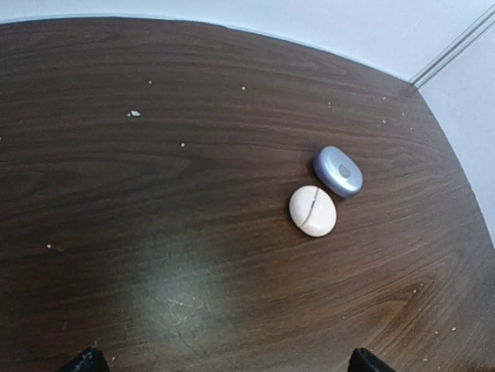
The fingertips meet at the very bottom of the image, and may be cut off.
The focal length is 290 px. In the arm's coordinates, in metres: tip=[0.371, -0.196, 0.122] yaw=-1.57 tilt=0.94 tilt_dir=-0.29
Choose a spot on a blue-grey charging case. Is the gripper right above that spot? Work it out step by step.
Blue-grey charging case: pixel (335, 169)
Where the gripper would land: (167, 358)
Error right in the image ≈ 0.153 m
Error up in the image ≈ 0.180 m
Image right, in the arm's axes = (cos(yaw), sin(yaw)) = (cos(-1.57), sin(-1.57)) = (0.001, -1.000)
Image up, in the arm's axes = (-sin(yaw), cos(yaw)) = (1.000, 0.001)
Move = error right · image right + error up · image up = 0.153 · (0.001, -1.000) + 0.180 · (1.000, 0.001) = (0.180, -0.153) m
Goal = tip + move = (0.371, -0.196) + (0.180, -0.153) = (0.551, -0.349) m
Length of the move = √(0.180² + (-0.153)²) = 0.236 m
Lined up (within 0.02 m)? 0.236 ≥ 0.02, so no
